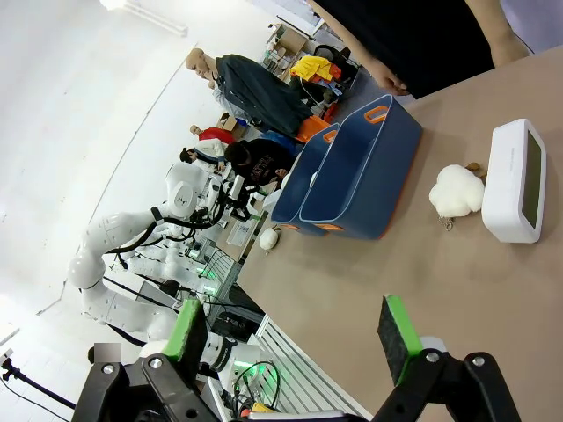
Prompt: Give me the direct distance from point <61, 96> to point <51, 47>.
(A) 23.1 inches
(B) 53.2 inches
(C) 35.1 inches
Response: C

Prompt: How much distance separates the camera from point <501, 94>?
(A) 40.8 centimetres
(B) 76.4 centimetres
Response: A

